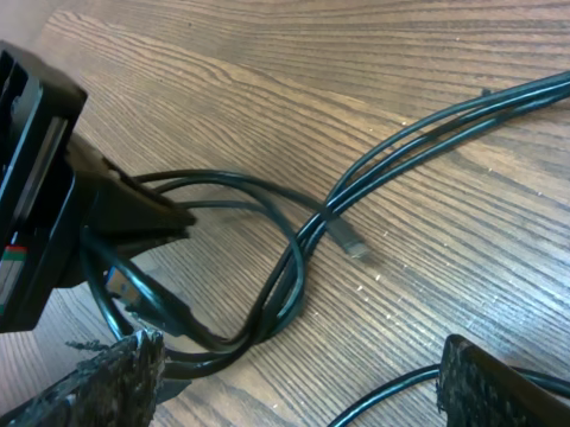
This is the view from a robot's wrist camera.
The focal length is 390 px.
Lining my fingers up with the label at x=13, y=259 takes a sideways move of 10.2 cm to the left.
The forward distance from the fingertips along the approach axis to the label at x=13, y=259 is 4.2 cm.
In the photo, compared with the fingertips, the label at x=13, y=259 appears higher.
